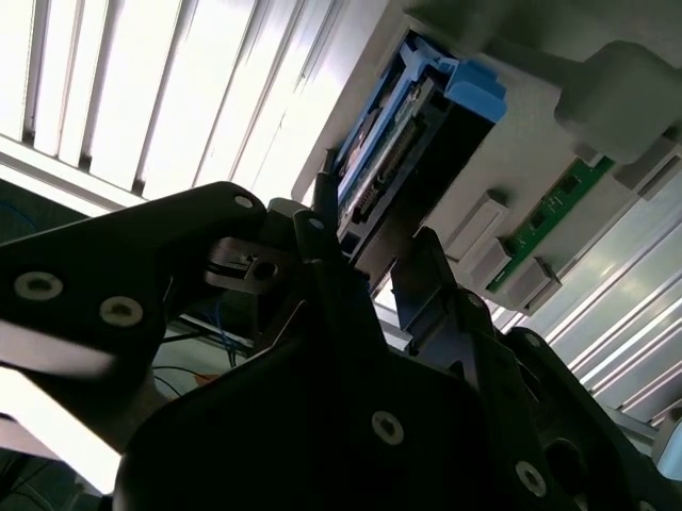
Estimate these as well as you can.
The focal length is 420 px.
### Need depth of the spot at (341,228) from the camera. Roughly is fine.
15 centimetres

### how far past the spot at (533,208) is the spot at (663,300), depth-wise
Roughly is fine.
5 centimetres

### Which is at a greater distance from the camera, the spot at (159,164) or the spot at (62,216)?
The spot at (62,216)

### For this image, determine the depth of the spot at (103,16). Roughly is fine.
25 centimetres

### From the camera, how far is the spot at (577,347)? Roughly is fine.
37 centimetres

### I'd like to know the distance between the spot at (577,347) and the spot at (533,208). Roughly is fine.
16 centimetres

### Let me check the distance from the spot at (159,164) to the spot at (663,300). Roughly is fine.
40 centimetres

